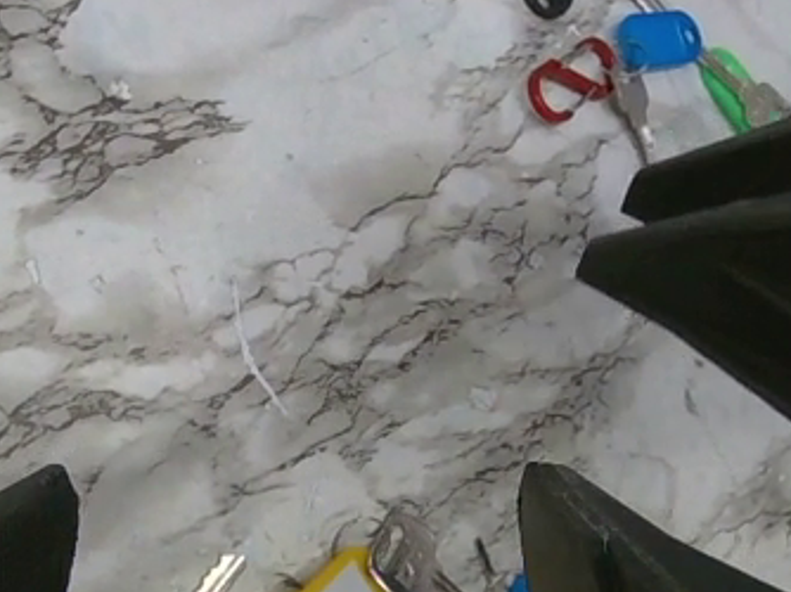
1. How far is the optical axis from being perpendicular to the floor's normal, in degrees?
55°
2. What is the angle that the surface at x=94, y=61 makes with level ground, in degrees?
0°
